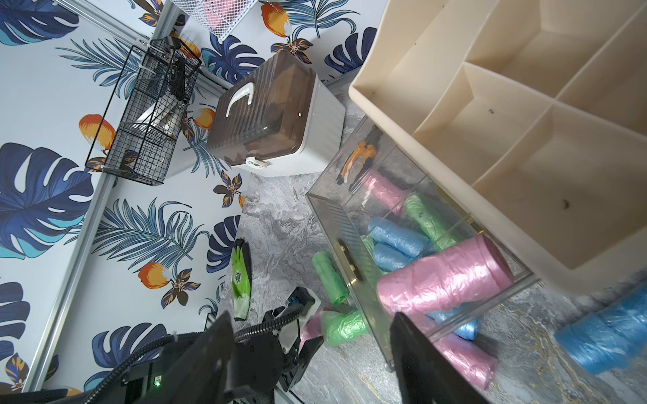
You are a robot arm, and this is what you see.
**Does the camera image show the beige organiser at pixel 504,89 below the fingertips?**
No.

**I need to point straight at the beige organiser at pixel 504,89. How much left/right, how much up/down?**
105 mm right / 82 mm up.

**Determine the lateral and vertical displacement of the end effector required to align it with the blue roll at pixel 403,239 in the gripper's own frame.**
143 mm right / 133 mm down.

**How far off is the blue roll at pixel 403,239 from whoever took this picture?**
Roughly 369 mm.

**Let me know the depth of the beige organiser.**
Roughly 126 mm.

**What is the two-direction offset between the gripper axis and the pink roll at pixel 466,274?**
110 mm right / 32 mm down.

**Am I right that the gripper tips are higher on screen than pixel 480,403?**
Yes.

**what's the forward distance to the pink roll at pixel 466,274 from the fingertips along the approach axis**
Roughly 63 mm.

